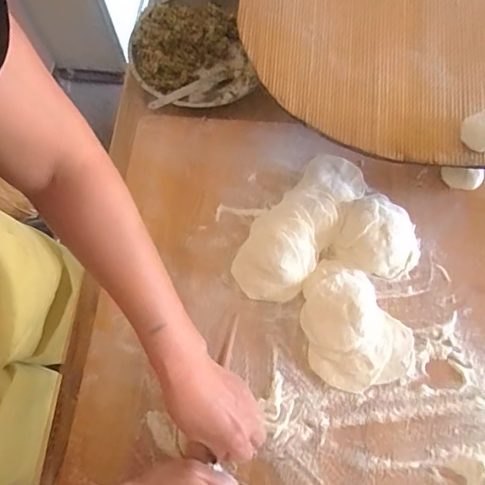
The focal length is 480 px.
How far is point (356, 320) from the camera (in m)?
0.553
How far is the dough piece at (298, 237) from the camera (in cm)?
61.8
